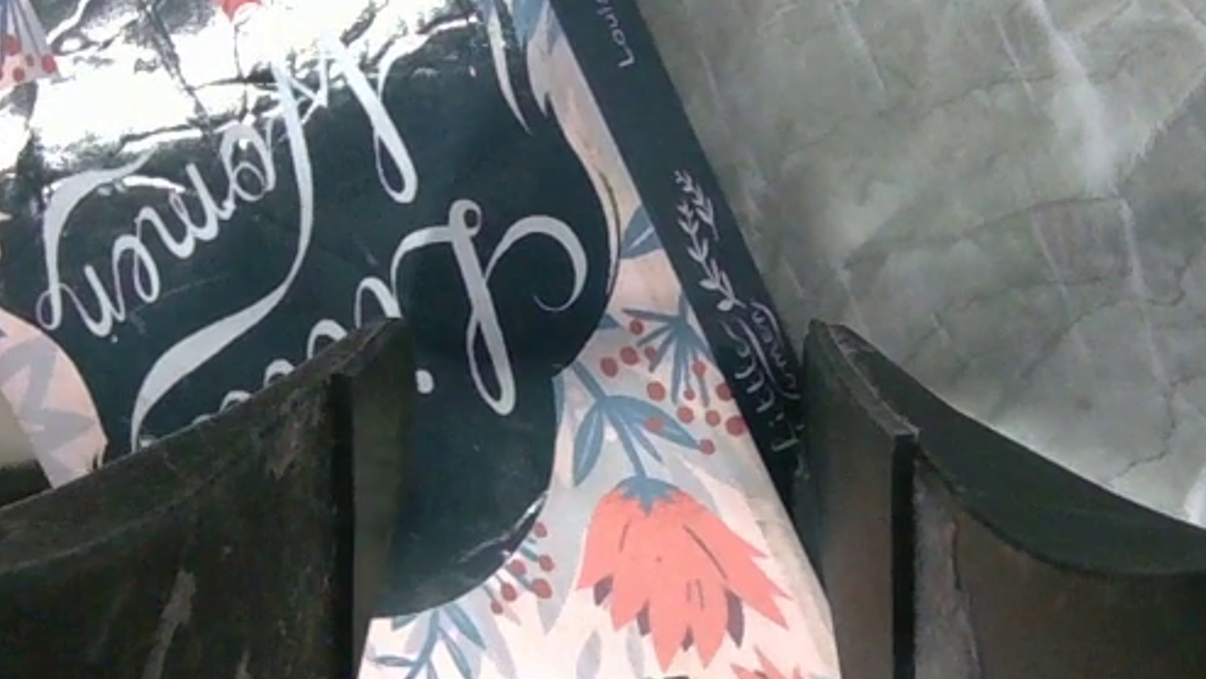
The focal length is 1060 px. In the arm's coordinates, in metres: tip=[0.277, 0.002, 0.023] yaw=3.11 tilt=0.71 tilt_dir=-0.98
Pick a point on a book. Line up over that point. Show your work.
Book: pixel (306, 120)
Going straight down, the gripper lands at: (608, 345)
Error right in the image: about -0.043 m
Error up in the image: about 0.031 m
Image right, in the arm's axes = (cos(yaw), sin(yaw)) = (cos(3.11), sin(3.11)) = (-1.000, 0.032)
Image up, in the arm's axes = (-sin(yaw), cos(yaw)) = (-0.032, -1.000)
Move = error right * image right + error up * image up = -0.043 * (-1.000, 0.032) + 0.031 * (-0.032, -1.000) = (0.042, -0.032) m
Goal = tip + move = (0.277, 0.002) + (0.042, -0.032) = (0.319, -0.030) m
Length of the move = sqrt(0.042^2 + (-0.032)^2) = 0.053 m
Lined up already (within 0.02 m)? 0.053 >= 0.02, so no
